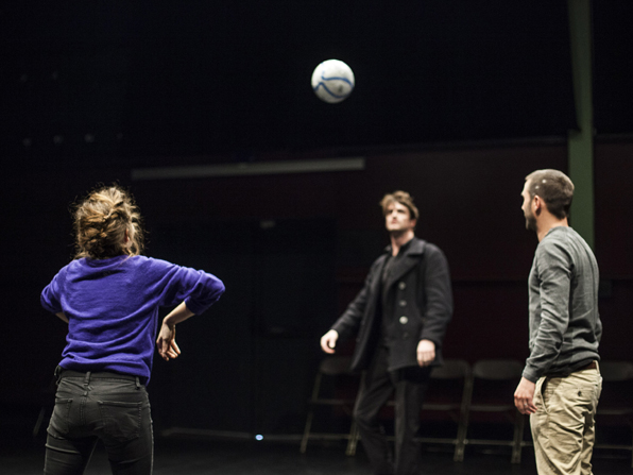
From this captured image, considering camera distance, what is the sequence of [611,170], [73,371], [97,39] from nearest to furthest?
[73,371] → [611,170] → [97,39]

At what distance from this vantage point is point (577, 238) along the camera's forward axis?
2868mm

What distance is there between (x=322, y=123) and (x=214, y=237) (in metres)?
1.81

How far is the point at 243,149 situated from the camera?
24.6 feet

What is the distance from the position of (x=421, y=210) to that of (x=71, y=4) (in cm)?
495

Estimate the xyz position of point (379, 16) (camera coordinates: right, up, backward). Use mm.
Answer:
(652, 2280, -7253)

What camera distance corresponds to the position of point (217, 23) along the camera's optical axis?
25.2 ft

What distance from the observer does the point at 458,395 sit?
23.1 ft

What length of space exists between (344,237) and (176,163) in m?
2.15

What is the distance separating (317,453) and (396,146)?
320cm

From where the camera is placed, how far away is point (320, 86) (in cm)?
652

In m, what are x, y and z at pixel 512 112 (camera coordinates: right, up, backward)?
(1.92, 1.23, -6.91)

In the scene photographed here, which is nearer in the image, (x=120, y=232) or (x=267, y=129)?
(x=120, y=232)

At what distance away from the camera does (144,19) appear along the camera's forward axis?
794 centimetres

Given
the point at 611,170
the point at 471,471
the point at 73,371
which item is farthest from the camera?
the point at 611,170

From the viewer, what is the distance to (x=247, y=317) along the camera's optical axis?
767 cm

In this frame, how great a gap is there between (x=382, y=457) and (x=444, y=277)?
1.24 metres

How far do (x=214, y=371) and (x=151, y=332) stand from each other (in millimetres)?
5249

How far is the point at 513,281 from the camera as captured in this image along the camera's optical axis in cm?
710

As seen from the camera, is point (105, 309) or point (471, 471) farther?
point (471, 471)

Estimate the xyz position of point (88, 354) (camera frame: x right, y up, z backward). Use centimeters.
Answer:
(-80, -41, -246)

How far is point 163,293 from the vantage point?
8.44 ft

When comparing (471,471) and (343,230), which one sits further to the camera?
(343,230)
